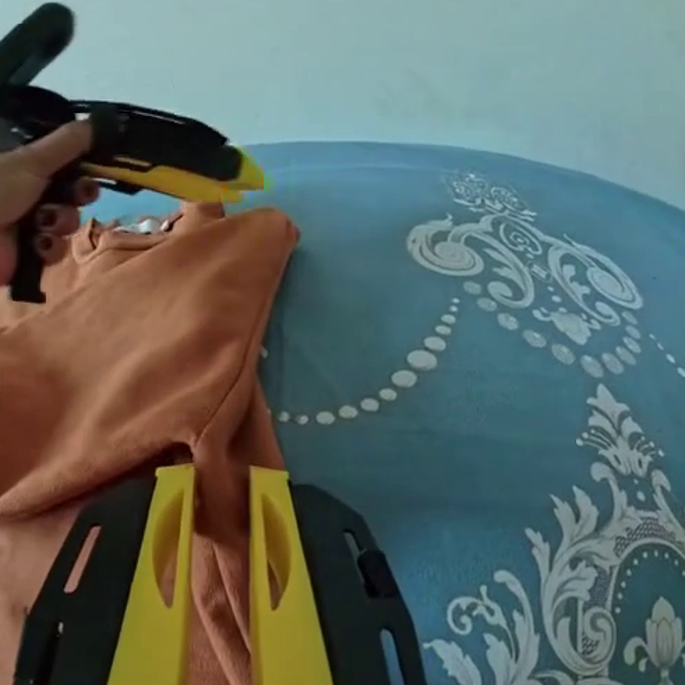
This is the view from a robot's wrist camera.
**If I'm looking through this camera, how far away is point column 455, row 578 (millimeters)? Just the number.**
149

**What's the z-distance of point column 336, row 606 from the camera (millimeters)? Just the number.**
66

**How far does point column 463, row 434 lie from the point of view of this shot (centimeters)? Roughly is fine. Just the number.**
21

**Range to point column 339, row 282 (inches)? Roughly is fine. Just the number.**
12

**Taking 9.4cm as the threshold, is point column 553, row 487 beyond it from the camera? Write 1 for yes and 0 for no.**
1

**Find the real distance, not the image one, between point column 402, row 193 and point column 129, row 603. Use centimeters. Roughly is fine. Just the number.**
44

